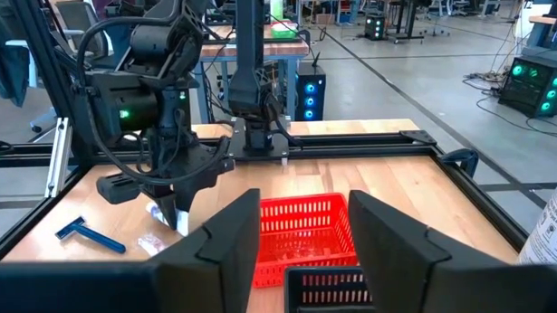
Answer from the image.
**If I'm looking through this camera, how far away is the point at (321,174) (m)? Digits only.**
0.57

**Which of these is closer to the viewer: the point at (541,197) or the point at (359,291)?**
point at (359,291)

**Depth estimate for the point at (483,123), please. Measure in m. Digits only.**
2.80

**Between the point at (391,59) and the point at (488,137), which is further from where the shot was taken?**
point at (391,59)

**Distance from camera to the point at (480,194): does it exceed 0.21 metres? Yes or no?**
Yes.

